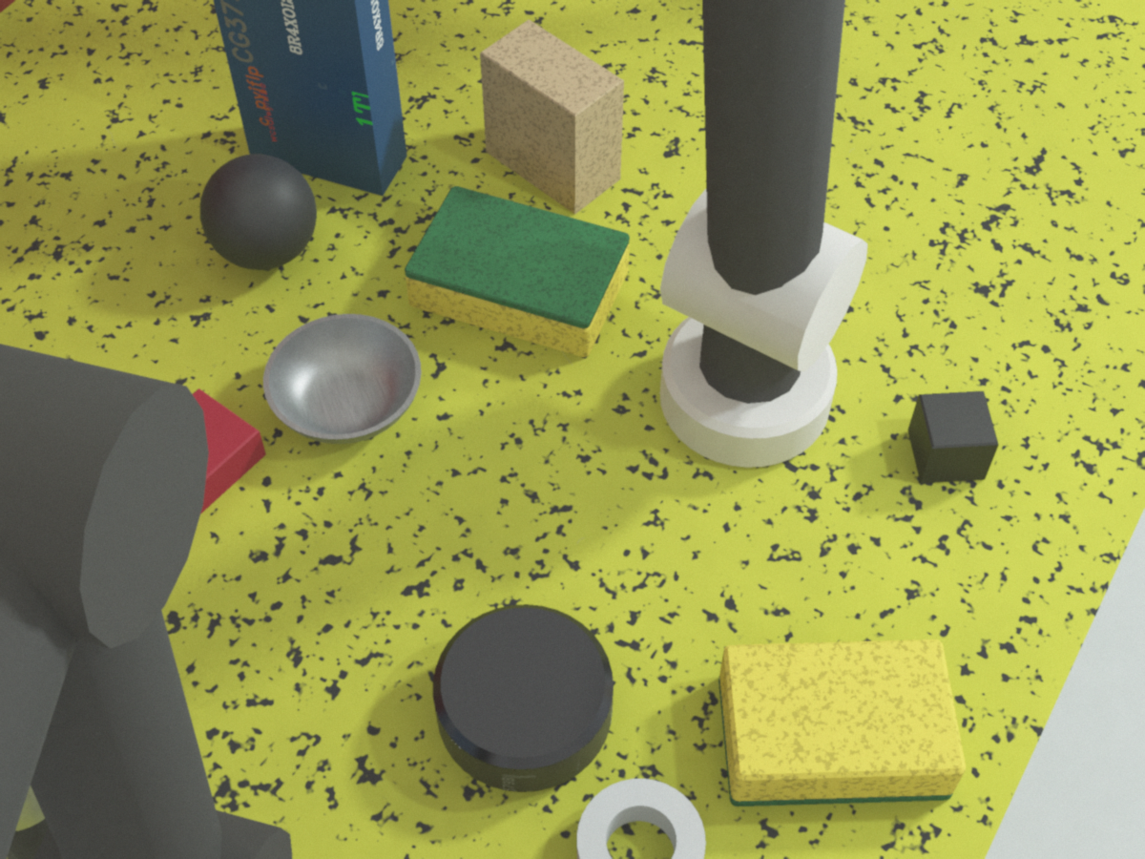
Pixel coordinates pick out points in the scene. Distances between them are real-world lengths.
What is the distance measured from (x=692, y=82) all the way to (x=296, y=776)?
522 mm

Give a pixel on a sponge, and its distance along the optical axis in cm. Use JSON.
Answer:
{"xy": [518, 270], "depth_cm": 86.9}

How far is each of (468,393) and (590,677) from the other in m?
0.205

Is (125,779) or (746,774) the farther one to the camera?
(746,774)

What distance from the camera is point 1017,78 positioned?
1008mm

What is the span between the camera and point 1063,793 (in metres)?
1.388

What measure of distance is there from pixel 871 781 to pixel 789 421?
0.197 meters

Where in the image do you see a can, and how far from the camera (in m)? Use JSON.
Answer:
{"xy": [523, 698], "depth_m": 0.715}

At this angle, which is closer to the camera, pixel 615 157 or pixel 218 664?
pixel 218 664

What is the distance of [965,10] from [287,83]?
0.466 metres

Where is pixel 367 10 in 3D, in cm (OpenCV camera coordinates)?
(-11.2, -23.0, 84.3)

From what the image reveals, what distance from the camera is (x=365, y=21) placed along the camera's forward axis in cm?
84.5

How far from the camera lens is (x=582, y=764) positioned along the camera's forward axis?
0.720 m

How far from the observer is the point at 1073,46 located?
3.366ft

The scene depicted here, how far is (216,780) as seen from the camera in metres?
0.728

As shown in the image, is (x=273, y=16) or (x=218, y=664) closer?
(x=218, y=664)

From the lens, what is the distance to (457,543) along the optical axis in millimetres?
803

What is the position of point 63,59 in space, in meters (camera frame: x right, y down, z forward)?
(-0.337, -0.245, 1.018)

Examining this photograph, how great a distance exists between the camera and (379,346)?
33.91 inches
